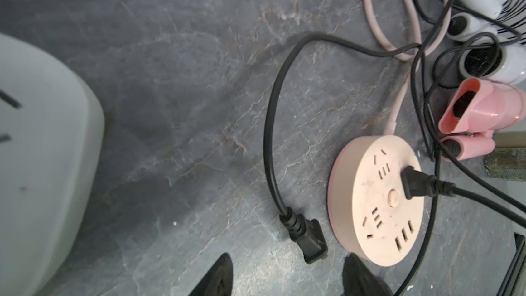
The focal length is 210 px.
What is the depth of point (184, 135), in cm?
12.8
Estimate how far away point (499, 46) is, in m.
0.297
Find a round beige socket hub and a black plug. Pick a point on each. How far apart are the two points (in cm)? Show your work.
Round beige socket hub: at (376, 219), depth ~ 17.8 cm
Black plug: at (305, 230), depth ~ 14.8 cm
Offset in the image plane ~ 6.2 cm
Depth offset = 17.8 - 14.8 = 3.0 cm
Straight-line distance = sqrt(offset in the image plane**2 + depth offset**2) = sqrt(6.2**2 + 3.0**2) = 6.9 cm
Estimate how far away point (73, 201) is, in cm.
8.2
